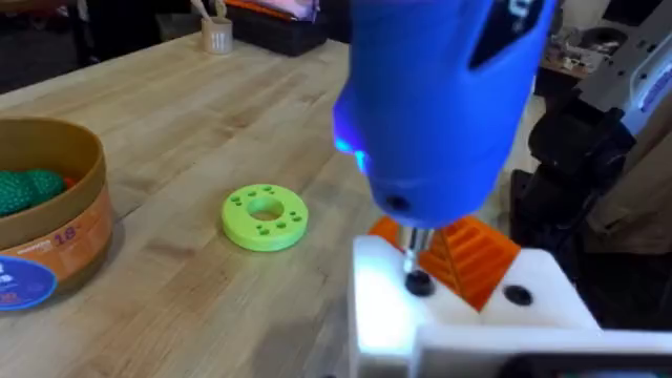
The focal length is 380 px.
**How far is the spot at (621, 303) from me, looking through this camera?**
The z-distance from the camera to the spot at (621, 303) is 135.2 centimeters.

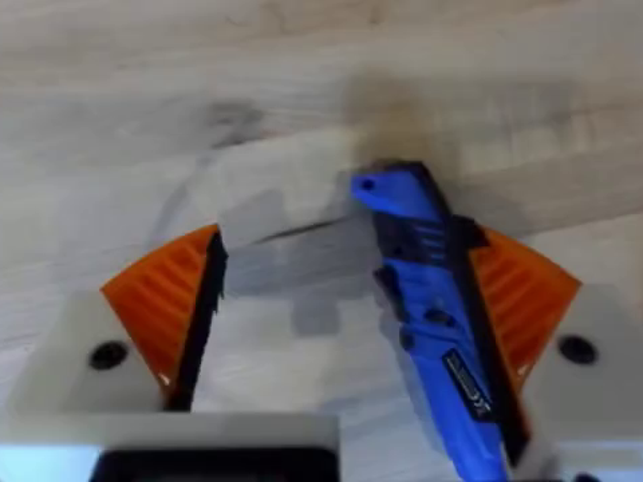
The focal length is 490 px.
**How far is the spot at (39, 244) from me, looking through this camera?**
The z-distance from the camera to the spot at (39, 244) is 29.5 centimeters.

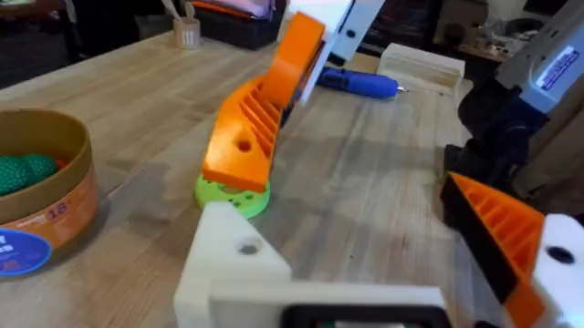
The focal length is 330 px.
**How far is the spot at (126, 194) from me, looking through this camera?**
The z-distance from the camera to the spot at (126, 194) is 38.8 centimeters.

